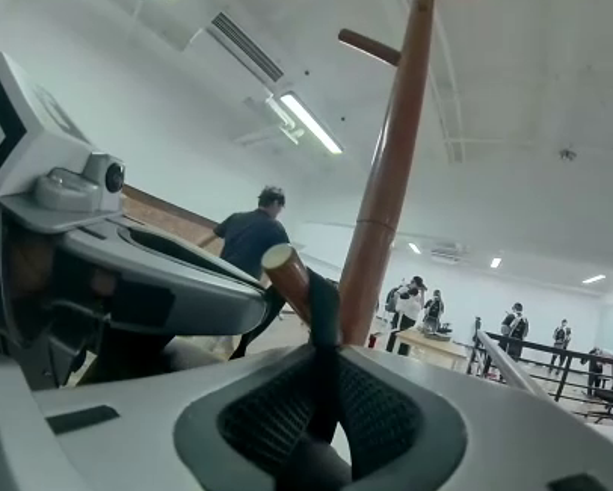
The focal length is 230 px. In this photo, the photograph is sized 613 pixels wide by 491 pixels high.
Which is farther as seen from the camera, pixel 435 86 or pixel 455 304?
pixel 455 304

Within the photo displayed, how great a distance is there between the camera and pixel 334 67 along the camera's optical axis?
2193 mm

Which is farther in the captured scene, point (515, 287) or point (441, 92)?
point (515, 287)

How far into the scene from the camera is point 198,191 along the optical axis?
3199 mm

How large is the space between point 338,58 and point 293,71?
636 mm

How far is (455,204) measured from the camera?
3.187 meters

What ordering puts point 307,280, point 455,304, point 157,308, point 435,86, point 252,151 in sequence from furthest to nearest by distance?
point 455,304 > point 252,151 > point 435,86 > point 307,280 > point 157,308

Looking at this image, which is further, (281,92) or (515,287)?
(515,287)

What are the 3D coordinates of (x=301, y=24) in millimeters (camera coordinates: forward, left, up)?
(1754, 102, 2234)

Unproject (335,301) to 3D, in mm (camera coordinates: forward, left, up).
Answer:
(116, -15, -29)

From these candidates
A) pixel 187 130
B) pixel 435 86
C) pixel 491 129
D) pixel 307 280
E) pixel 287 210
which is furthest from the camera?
pixel 287 210

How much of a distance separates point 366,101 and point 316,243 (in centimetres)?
339.1

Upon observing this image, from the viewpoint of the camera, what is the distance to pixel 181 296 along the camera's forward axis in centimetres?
9.3

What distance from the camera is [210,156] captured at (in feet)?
10.532

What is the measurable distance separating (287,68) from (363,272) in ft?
10.324

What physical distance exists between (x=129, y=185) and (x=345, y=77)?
9.757ft

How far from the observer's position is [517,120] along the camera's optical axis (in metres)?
1.873

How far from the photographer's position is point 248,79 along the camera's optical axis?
78.58 inches

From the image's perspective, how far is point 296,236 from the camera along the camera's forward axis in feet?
16.010

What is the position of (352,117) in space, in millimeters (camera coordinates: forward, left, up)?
(2944, -639, 1843)

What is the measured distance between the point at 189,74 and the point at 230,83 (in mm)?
1113

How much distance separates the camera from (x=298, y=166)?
454.3cm

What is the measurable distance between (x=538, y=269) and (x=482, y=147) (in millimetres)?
4567
